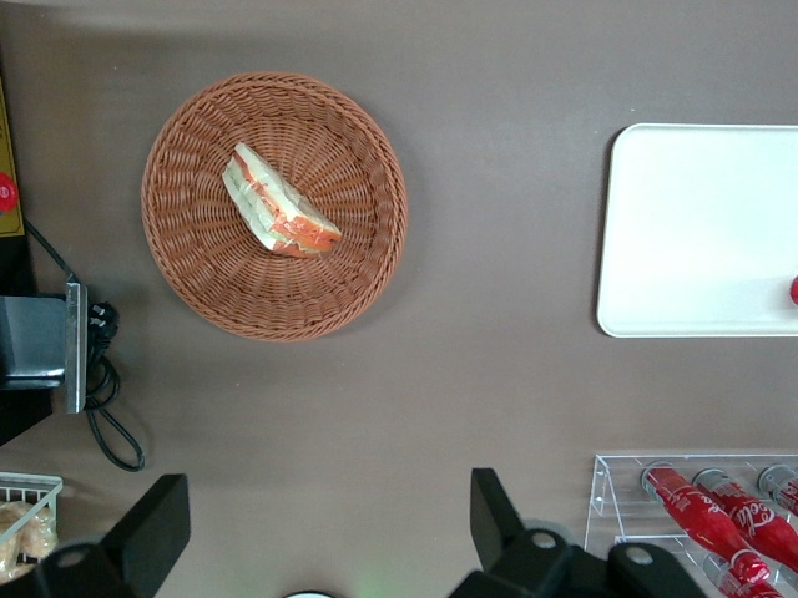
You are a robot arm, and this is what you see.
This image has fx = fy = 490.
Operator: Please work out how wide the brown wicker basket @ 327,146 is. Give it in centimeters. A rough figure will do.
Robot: Roughly 29 centimetres.
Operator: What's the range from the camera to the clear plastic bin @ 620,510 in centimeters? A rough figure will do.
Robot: 69 centimetres, roughly.
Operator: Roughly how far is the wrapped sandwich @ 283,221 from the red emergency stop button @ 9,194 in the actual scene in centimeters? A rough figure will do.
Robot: Estimated: 33 centimetres.
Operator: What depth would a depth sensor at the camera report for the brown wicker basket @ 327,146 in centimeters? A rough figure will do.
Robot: About 56 centimetres from the camera.
